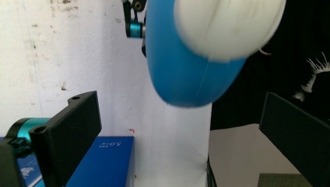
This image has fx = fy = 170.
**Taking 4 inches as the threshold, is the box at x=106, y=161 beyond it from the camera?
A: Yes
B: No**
A

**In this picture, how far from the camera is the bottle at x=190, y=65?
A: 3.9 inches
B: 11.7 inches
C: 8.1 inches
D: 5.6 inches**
A

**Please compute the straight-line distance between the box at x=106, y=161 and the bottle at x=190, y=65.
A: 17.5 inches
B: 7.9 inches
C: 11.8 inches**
B

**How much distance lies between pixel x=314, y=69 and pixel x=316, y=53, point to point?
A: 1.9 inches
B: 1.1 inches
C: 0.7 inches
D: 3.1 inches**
B

